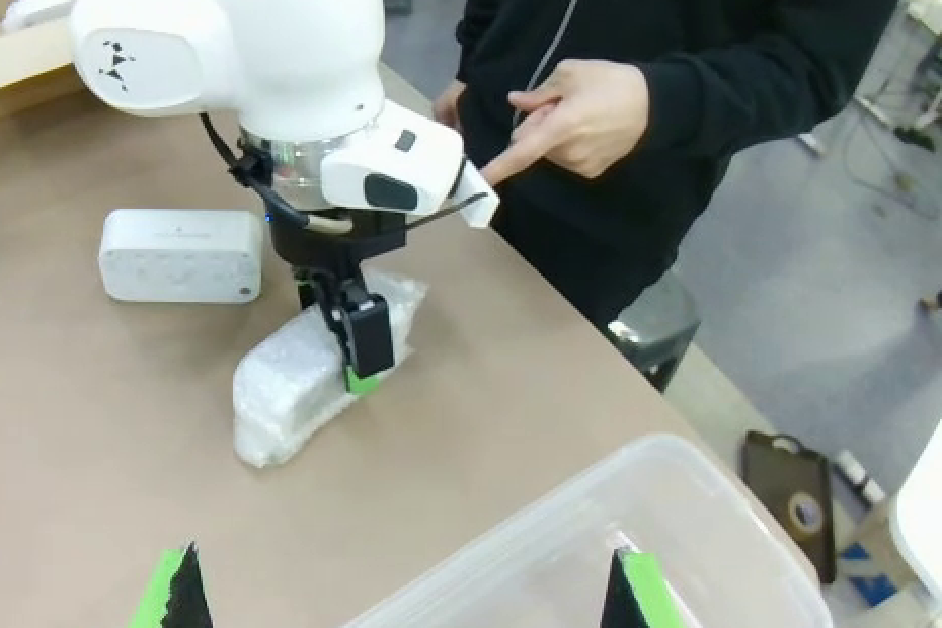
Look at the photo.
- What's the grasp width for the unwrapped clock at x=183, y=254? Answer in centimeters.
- 8.0 cm.
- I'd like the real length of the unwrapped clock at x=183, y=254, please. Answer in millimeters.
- 136 mm.
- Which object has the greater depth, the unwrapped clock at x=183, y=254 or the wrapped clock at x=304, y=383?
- The unwrapped clock.
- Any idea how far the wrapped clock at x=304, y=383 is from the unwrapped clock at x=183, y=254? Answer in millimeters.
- 165 mm.
